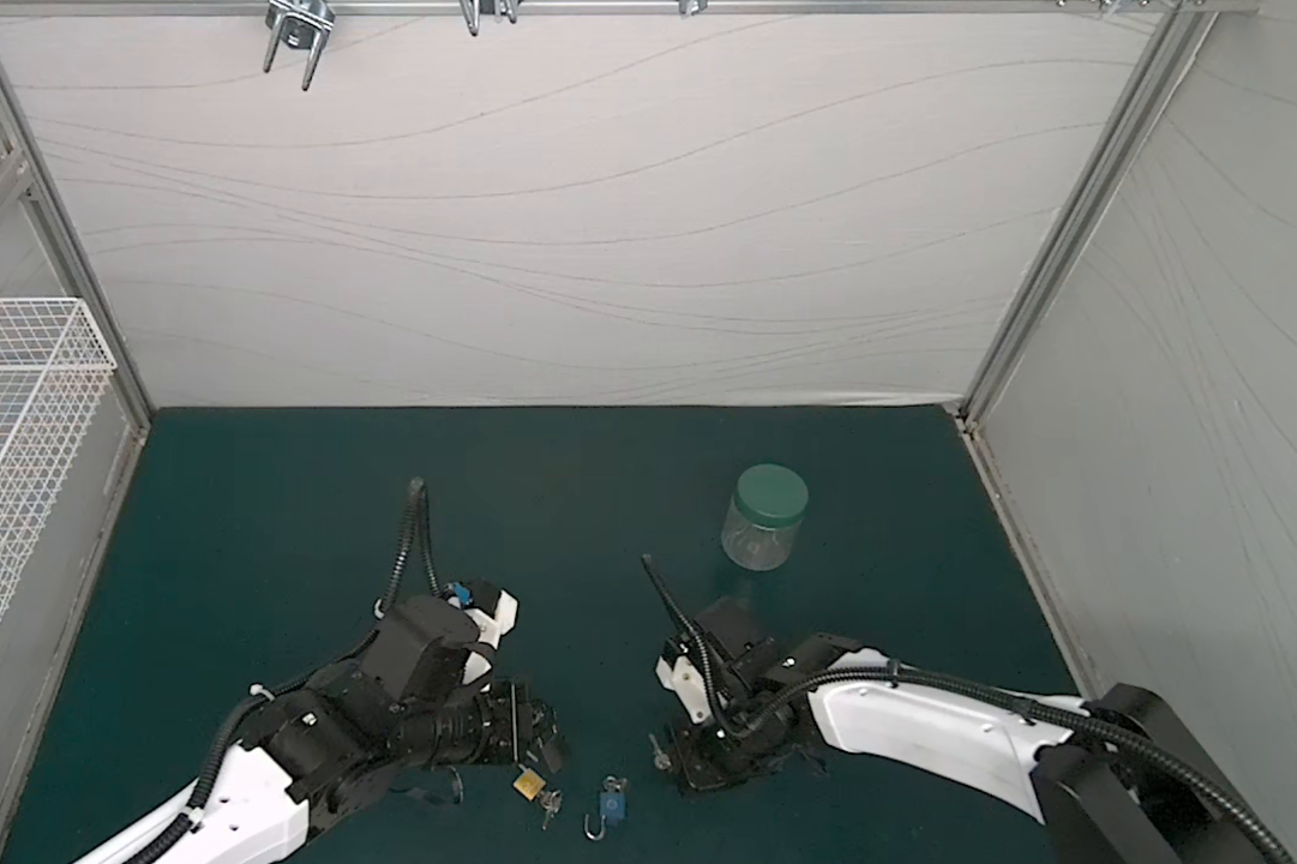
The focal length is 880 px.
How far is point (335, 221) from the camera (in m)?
1.04
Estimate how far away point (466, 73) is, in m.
0.91
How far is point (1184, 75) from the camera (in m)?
0.89
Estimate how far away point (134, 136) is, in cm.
94.7
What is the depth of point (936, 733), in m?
0.55
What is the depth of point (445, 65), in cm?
89.6
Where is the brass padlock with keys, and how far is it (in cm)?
(527, 783), 89.0 cm
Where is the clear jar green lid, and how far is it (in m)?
(770, 499), 1.011 m
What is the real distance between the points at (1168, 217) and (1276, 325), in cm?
19.1
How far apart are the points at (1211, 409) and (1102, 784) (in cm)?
59.3
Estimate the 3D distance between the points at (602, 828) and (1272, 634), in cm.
63.6
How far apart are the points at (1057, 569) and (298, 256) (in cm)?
103.4
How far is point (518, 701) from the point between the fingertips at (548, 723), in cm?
10.5
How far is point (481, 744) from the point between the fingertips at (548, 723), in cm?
11.0
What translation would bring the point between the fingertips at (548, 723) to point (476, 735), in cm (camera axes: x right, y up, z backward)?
-5.7, 1.7, 10.0
